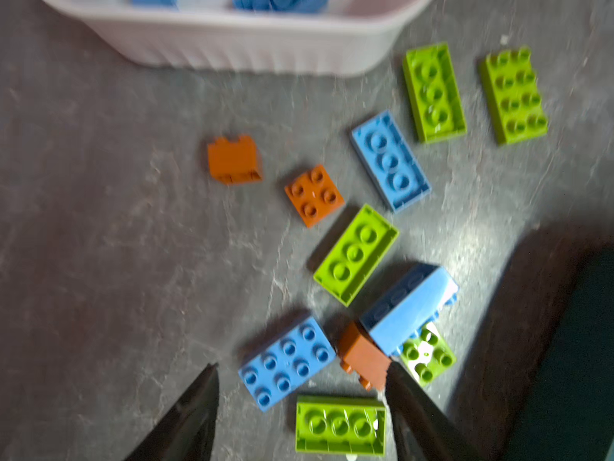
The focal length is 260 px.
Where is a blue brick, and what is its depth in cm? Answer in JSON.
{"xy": [379, 142], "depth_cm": 19.8}
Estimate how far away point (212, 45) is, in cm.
16.6
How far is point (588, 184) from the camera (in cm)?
20.2
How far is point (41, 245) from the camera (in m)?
0.203
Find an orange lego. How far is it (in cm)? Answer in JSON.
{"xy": [314, 195], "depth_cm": 18.3}
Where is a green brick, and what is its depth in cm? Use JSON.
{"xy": [340, 425], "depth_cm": 19.3}
